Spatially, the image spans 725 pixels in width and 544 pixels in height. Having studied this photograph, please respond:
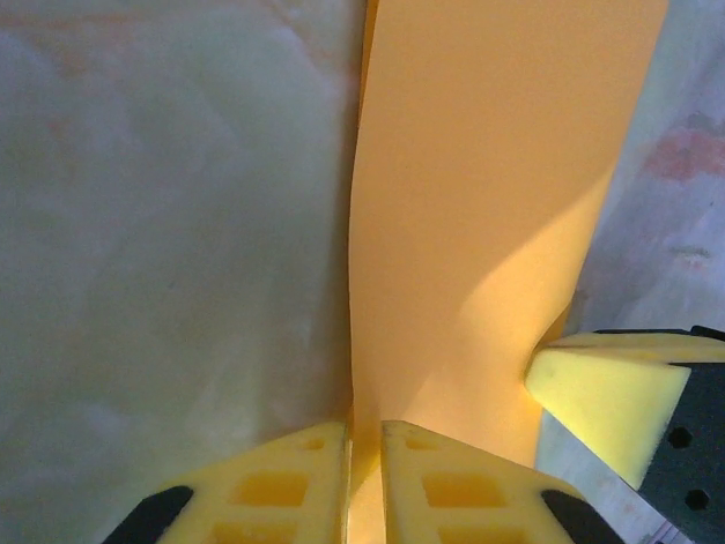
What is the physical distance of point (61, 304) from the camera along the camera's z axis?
0.188 feet

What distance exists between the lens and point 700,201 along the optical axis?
0.758 feet

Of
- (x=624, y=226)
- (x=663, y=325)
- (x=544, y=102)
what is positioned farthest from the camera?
(x=663, y=325)

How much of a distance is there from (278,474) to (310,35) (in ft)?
0.23

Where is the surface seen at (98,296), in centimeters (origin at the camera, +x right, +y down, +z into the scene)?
(-3.5, 0.3, 6.0)

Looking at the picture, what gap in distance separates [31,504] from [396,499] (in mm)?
50

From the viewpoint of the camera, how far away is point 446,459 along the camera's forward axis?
0.240 feet

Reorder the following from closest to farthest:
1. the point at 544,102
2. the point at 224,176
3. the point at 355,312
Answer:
1. the point at 224,176
2. the point at 355,312
3. the point at 544,102

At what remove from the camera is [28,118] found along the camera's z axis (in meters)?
0.05

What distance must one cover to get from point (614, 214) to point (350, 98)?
12.7cm

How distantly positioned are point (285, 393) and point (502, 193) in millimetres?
70

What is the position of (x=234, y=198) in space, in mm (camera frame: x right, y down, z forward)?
(-19, -11, 69)

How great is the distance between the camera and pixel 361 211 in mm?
85

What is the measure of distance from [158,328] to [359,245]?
1.50 inches

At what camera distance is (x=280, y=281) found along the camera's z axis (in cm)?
7.8

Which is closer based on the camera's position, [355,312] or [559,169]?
[355,312]

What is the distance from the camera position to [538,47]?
0.351 feet

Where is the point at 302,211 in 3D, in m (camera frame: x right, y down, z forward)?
(-0.010, -0.010, 0.077)

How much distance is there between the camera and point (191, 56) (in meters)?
0.06

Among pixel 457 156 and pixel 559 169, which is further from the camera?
pixel 559 169

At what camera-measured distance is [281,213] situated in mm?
75

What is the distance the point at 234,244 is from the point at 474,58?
0.207 feet
